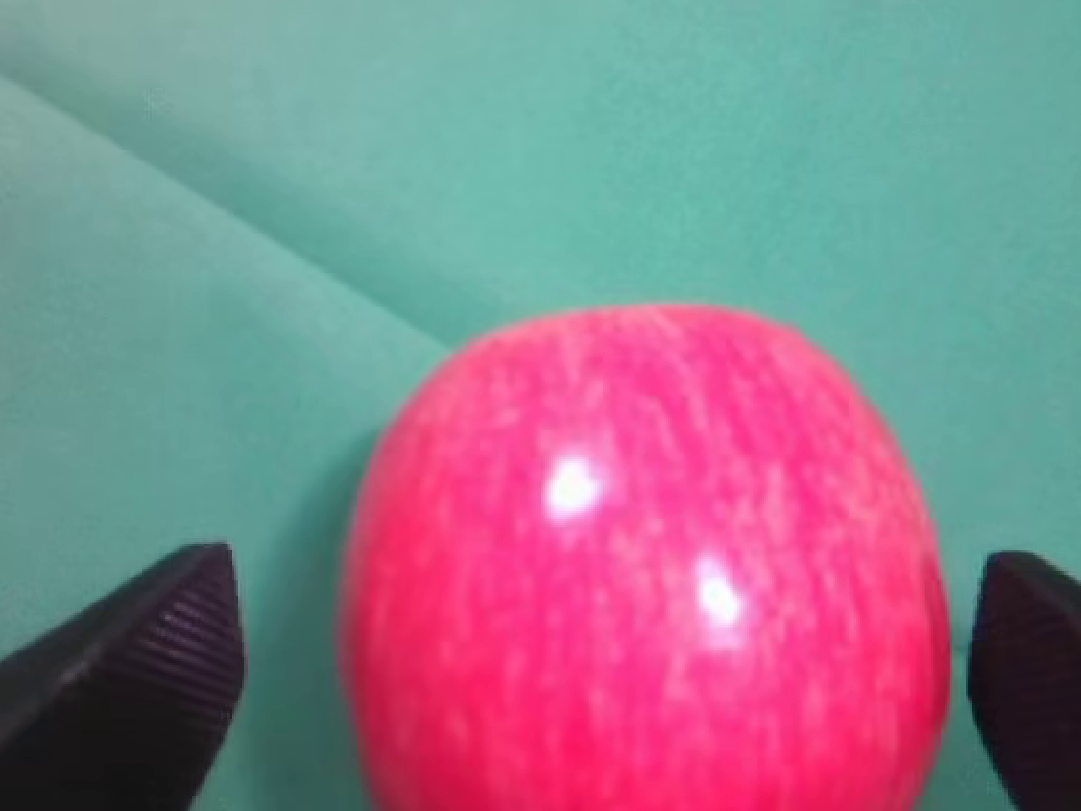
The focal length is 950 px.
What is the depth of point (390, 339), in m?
0.170
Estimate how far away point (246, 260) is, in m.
0.171
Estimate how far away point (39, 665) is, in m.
0.087
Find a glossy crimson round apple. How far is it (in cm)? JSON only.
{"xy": [644, 600], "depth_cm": 8.8}
